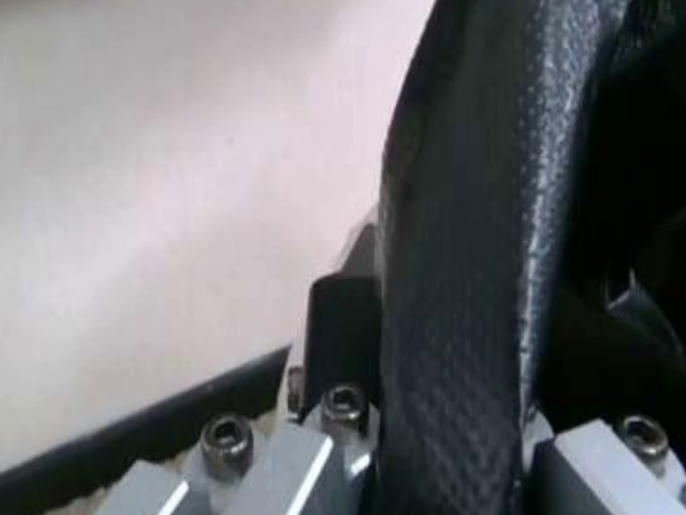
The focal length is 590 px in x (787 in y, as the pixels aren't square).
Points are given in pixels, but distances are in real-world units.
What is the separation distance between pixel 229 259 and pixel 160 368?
0.10 metres

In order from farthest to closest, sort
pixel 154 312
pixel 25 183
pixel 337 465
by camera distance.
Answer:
pixel 154 312, pixel 25 183, pixel 337 465

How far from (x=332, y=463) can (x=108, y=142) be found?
34.1 centimetres

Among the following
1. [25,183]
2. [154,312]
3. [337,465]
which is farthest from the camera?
[154,312]

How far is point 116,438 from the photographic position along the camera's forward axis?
503mm

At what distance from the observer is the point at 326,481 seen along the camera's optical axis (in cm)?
8.9

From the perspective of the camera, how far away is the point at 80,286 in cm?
42.5

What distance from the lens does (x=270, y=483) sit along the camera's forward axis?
0.277ft

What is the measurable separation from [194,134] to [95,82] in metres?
0.07

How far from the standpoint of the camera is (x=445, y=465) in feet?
0.30

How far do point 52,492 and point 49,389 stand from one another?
0.09 m

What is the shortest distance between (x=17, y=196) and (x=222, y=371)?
8.38 inches

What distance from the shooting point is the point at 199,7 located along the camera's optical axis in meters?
0.37

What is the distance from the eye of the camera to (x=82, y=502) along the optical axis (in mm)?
507

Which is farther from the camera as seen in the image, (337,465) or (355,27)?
(355,27)

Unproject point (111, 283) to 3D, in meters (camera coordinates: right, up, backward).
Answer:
(-0.171, -0.014, -0.435)

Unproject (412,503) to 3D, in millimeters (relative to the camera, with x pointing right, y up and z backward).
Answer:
(11, -29, -92)

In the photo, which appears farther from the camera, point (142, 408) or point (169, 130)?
point (142, 408)

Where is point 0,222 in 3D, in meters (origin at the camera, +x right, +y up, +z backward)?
(-0.220, 0.017, -0.376)

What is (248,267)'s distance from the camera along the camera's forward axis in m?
0.49

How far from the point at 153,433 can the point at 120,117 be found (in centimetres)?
23.2

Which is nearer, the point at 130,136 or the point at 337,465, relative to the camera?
the point at 337,465

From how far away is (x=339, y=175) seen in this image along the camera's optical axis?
1.594ft
